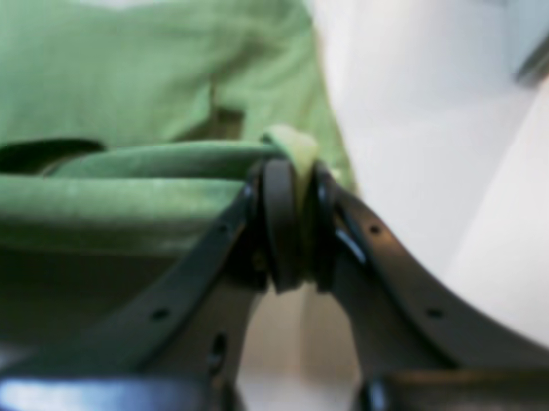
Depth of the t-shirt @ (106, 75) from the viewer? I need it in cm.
24.9 centimetres.
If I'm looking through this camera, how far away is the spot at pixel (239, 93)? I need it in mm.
243 millimetres.
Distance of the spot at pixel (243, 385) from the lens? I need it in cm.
18.7 centimetres.
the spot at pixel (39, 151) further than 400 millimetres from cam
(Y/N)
N.
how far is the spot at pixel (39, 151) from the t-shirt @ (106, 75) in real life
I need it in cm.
7.5 centimetres.
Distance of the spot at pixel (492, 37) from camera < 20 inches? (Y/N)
Y.
